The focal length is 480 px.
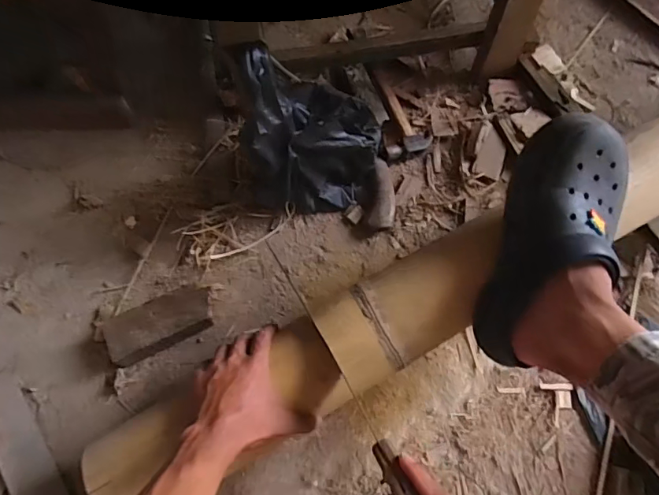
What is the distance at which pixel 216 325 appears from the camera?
666 mm

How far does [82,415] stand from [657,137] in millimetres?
805

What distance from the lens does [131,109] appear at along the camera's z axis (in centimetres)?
78.1

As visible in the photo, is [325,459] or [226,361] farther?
[325,459]

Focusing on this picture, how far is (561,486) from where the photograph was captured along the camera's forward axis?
1.974 ft

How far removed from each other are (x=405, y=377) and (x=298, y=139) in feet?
1.102

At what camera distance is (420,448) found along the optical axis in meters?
0.617

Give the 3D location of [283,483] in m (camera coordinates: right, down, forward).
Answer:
(-0.056, 0.291, 0.593)

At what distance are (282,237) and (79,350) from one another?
317mm

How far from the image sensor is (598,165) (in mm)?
471

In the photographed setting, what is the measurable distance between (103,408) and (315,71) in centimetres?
57.7

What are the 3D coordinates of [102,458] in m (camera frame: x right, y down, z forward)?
(-0.236, 0.220, 0.505)

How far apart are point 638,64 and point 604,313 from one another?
1.940ft

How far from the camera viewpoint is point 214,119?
2.489 feet

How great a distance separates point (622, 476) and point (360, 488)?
0.326m

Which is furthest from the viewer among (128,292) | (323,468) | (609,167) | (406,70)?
(406,70)

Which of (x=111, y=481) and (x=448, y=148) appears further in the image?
(x=448, y=148)

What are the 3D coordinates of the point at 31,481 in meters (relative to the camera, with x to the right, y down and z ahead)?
(-0.355, 0.280, 0.580)

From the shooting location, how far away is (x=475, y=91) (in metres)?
0.792

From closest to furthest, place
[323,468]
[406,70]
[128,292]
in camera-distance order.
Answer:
[323,468], [128,292], [406,70]

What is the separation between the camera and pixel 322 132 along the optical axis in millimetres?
581

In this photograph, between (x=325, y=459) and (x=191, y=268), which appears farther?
(x=191, y=268)

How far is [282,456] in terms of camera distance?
59.7 cm
